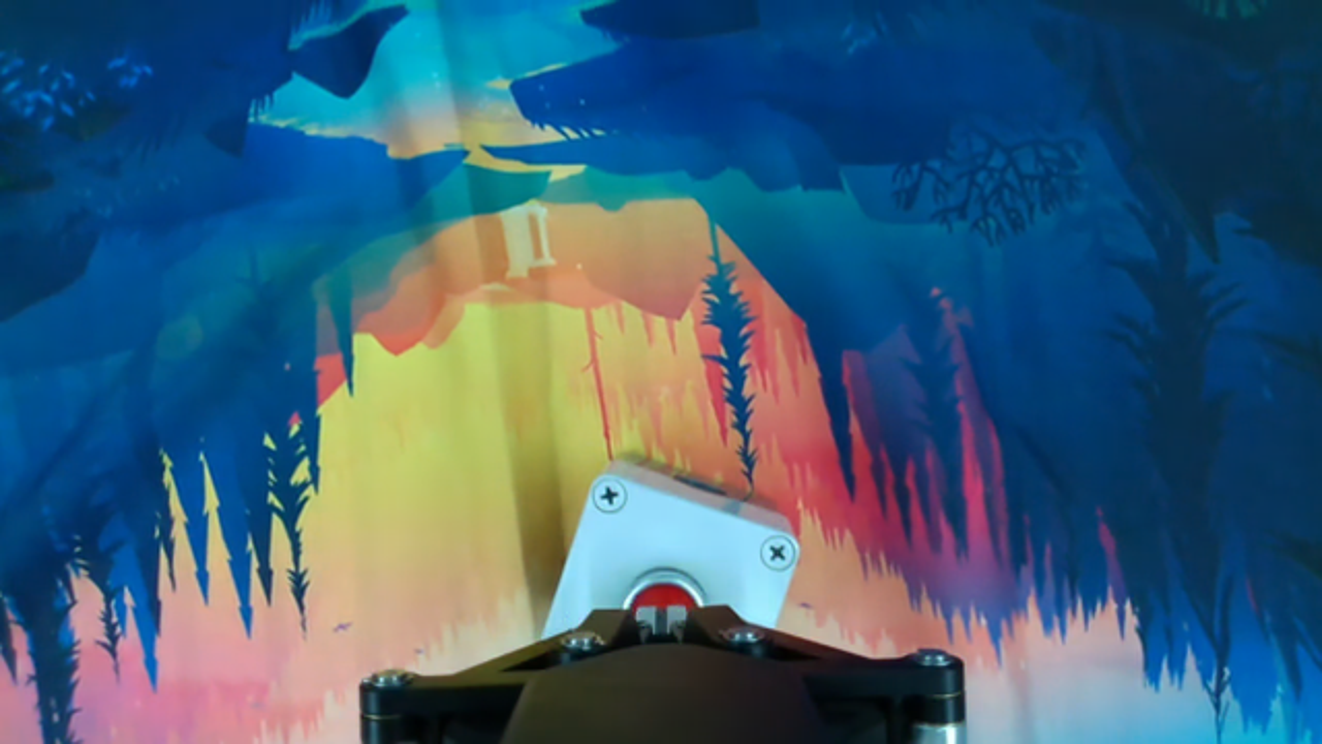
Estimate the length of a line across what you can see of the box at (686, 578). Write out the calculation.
True size ≈ 7.3 cm
Opposite edges: (572, 542), (780, 609)
Apparent size = √((780 − 572)² + (609 − 542)²) = 219 px
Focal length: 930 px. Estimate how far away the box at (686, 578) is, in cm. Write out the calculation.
Distance = focal length × true size / apparent size = 930 × 7.3 / 219 = 31.0 cm
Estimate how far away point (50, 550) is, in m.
0.398
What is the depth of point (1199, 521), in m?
0.388
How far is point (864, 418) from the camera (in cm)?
38.9
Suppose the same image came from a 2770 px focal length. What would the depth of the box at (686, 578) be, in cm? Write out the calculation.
Distance = focal length × true size / apparent size = 2770 × 7.3 / 219 = 92.3 cm
